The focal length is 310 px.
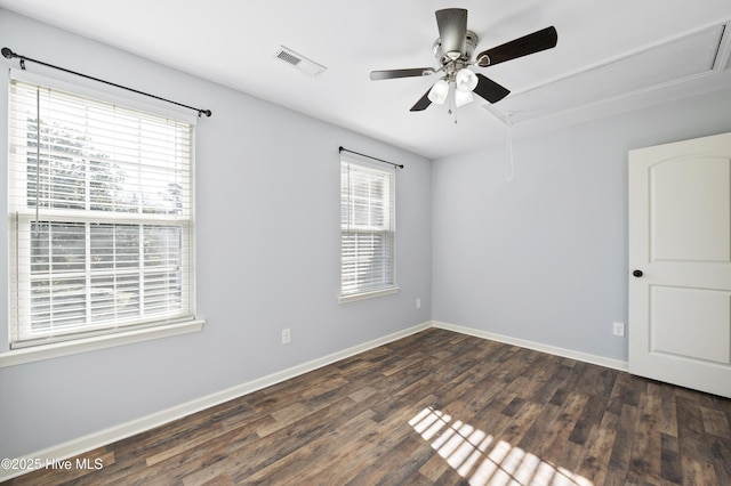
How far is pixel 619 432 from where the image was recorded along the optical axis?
2.03 meters

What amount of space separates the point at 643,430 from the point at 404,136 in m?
3.21

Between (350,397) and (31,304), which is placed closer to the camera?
(31,304)

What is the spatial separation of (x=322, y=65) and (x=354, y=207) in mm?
1578

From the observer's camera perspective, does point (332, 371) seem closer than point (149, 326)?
No

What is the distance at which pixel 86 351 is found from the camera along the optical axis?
1.88m

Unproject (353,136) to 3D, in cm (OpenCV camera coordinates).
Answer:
(-13, -118, 347)

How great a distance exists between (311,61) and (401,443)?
2.58 metres

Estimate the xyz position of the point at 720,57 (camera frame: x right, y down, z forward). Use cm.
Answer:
(240, -126, 213)

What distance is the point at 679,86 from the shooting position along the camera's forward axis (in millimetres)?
2520

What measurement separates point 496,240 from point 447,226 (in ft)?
2.34

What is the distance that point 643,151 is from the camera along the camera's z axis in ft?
9.26

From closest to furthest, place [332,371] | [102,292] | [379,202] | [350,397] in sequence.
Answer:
[102,292] < [350,397] < [332,371] < [379,202]

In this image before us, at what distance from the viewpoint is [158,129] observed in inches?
85.5

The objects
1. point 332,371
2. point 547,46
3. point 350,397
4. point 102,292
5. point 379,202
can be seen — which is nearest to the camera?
point 547,46

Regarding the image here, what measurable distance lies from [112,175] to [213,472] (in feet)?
6.15

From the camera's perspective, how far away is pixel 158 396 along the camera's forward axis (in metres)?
2.14

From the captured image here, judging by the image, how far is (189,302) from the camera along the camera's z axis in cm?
232

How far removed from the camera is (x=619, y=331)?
3.06 m

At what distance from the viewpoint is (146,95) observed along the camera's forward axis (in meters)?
2.10

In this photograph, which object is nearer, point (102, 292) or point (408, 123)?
point (102, 292)

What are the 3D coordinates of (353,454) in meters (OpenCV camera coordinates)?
(-0.07, 1.25, 1.86)

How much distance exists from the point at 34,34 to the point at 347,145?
7.68 ft
